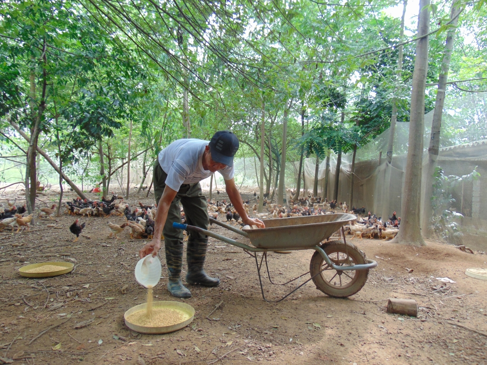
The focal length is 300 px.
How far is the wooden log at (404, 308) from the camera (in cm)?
261.1
